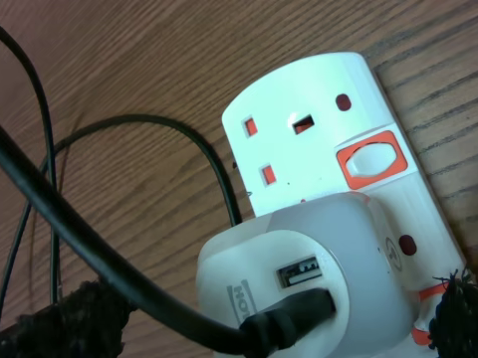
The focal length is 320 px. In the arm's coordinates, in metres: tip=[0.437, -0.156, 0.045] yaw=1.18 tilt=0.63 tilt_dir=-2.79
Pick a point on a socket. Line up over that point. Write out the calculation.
Socket: pixel (320, 119)
Going straight down, the gripper lands at: (286, 296)
Error right in the picture ≈ -0.001 m
Error up in the picture ≈ 0.057 m
Picture right, in the arm's axes = (cos(yaw), sin(yaw)) = (cos(1.18), sin(1.18)) = (0.381, 0.925)
Picture up, in the arm's axes = (-sin(yaw), cos(yaw)) = (-0.925, 0.381)
Move = error right * picture right + error up * picture up = -0.001 * (0.381, 0.925) + 0.057 * (-0.925, 0.381) = (-0.053, 0.021) m
Goal = tip + move = (0.437, -0.156) + (-0.053, 0.021) = (0.384, -0.135) m
Length of the move = sqrt((-0.053)^2 + 0.021^2) = 0.057 m
Already lined up (within 0.02 m)? 0.057 >= 0.02, so no
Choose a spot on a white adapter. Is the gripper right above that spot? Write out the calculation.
White adapter: pixel (369, 250)
Going straight down, the gripper lands at: (286, 296)
Error right in the picture ≈ 0.025 m
Error up in the picture ≈ 0.017 m
Picture right, in the arm's axes = (cos(yaw), sin(yaw)) = (cos(1.18), sin(1.18)) = (0.381, 0.925)
Picture up, in the arm's axes = (-sin(yaw), cos(yaw)) = (-0.925, 0.381)
Move = error right * picture right + error up * picture up = 0.025 * (0.381, 0.925) + 0.017 * (-0.925, 0.381) = (-0.006, 0.030) m
Goal = tip + move = (0.437, -0.156) + (-0.006, 0.030) = (0.431, -0.126) m
Length of the move = sqrt((-0.006)^2 + 0.030^2) = 0.031 m
Lined up (within 0.02 m)? 0.031 >= 0.02, so no
